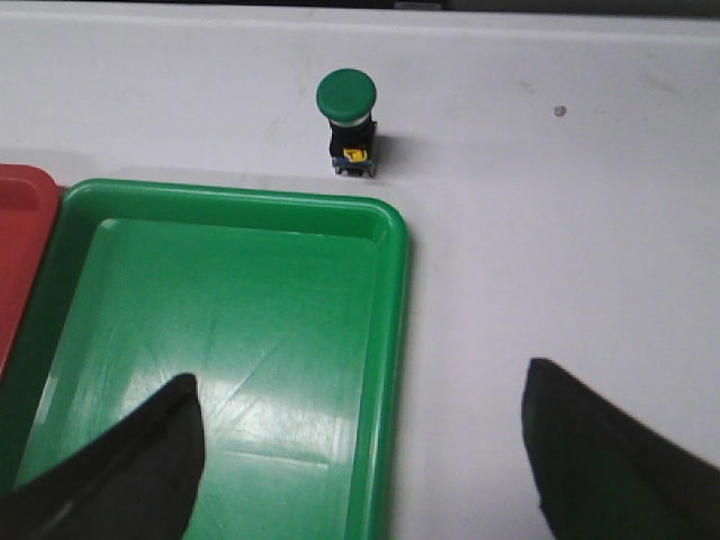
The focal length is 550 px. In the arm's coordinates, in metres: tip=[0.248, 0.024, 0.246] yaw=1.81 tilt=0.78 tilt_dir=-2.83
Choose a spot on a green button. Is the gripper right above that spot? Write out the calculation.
Green button: at (345, 96)
Spot straight below the gripper: (399, 473)
Gap right in the image ≈ -0.021 m
Gap up in the image ≈ 0.213 m
Image right, in the arm's axes = (cos(yaw), sin(yaw)) = (cos(1.81), sin(1.81)) = (-0.237, 0.972)
Image up, in the arm's axes = (-sin(yaw), cos(yaw)) = (-0.972, -0.237)
Move = gap right · image right + gap up · image up = -0.021 · (-0.237, 0.972) + 0.213 · (-0.972, -0.237) = (-0.202, -0.071) m
Goal = tip + move = (0.248, 0.024) + (-0.202, -0.071) = (0.046, -0.047) m
Length of the move = √((-0.202)² + (-0.071)²) = 0.214 m
Lined up (within 0.02 m)? 0.214 ≥ 0.02, so no
